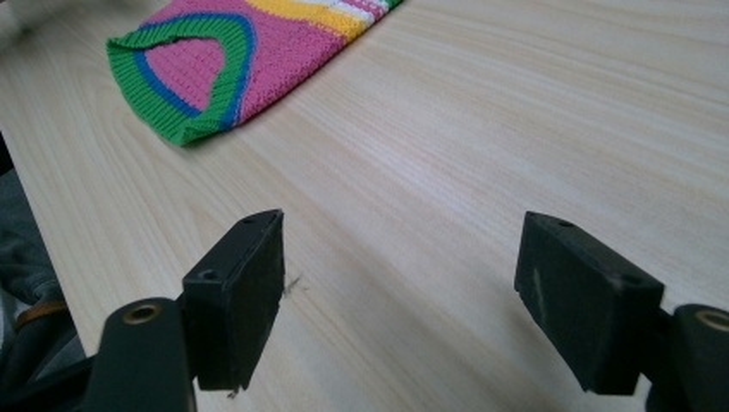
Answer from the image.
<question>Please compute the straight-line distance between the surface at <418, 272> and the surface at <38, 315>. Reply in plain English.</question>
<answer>Approximately 0.311 metres.</answer>
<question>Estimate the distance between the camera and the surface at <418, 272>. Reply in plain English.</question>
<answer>It's about 0.128 metres away.</answer>
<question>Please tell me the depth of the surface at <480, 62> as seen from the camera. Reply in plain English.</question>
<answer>About 0.168 metres from the camera.</answer>
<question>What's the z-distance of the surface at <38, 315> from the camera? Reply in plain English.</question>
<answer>Roughly 0.280 metres.</answer>
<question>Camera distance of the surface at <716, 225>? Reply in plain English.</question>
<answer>Roughly 0.110 metres from the viewpoint.</answer>
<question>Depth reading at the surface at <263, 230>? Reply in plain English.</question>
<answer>Its depth is about 0.085 metres.</answer>
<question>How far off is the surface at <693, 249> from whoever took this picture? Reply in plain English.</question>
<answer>The camera is 0.108 metres from the surface at <693, 249>.</answer>
